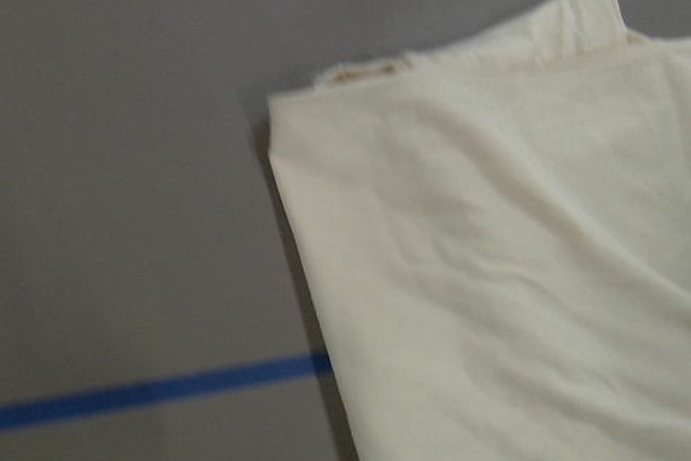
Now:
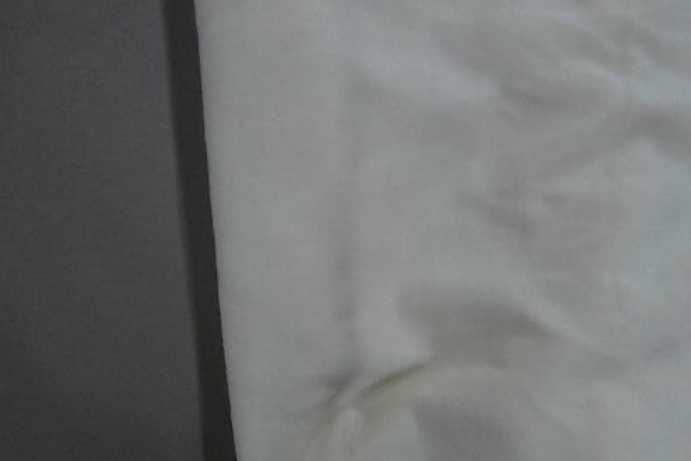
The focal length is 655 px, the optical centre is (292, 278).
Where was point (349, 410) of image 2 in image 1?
out of view
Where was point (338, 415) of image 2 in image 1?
out of view
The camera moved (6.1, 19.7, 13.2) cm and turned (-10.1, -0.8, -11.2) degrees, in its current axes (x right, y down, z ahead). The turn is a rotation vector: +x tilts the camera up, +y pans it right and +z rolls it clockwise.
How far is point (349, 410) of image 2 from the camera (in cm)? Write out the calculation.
In image 1: out of view, so can't triangulate
Depth ≈ 14.7 cm
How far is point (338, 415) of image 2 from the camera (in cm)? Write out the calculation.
In image 1: out of view, so can't triangulate
Depth ≈ 14.6 cm
